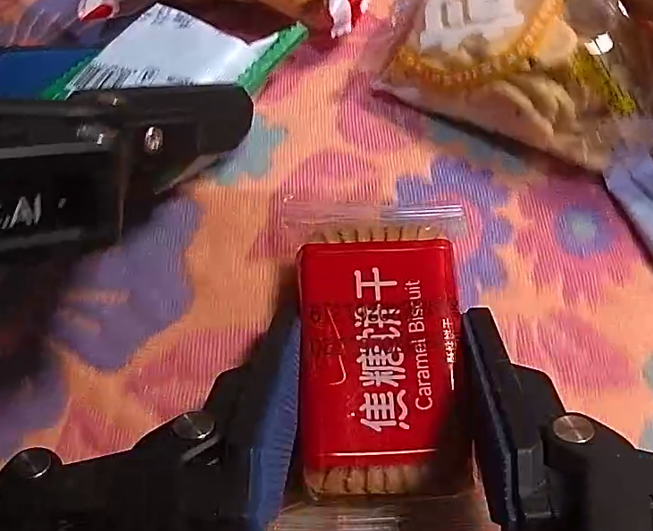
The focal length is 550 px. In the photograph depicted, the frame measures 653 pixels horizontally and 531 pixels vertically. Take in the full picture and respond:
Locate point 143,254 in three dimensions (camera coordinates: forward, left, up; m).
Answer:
(0.145, 0.050, 0.002)

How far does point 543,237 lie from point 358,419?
7.3 centimetres

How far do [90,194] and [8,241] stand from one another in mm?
16

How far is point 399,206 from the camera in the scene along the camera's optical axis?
148mm

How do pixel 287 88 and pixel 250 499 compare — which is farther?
pixel 287 88

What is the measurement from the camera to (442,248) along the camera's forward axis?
0.123 meters

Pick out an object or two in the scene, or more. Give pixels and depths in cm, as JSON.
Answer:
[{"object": "red caramel biscuit pack", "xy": [375, 353], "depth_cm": 11.2}]

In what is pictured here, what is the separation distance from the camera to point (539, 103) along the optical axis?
0.132 m

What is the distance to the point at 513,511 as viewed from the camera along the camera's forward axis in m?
0.069

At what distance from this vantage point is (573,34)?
0.126 metres

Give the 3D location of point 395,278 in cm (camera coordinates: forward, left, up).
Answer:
(12.0, -1.5, -0.3)

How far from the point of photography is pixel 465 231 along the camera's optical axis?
143 mm

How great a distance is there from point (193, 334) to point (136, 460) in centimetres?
5.9

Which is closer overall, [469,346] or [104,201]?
[104,201]

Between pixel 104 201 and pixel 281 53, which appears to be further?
pixel 281 53

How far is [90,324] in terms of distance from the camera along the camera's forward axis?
0.136 m

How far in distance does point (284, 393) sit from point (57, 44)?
0.182 meters

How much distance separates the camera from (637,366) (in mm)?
120
